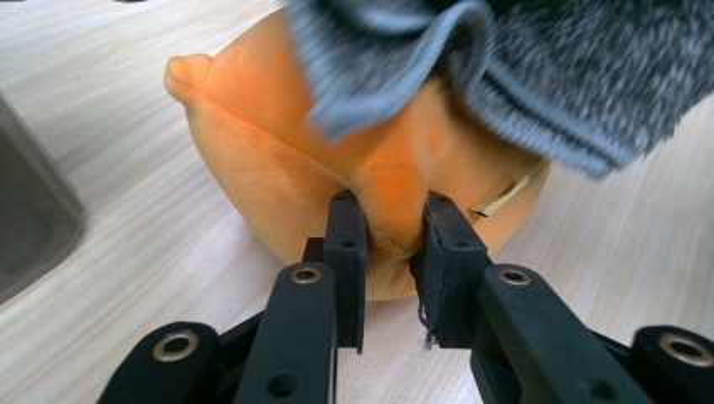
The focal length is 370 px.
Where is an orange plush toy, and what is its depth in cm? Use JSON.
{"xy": [430, 150], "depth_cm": 10.8}
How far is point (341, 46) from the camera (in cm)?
10.1
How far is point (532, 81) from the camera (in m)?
0.10
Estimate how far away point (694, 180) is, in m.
0.23
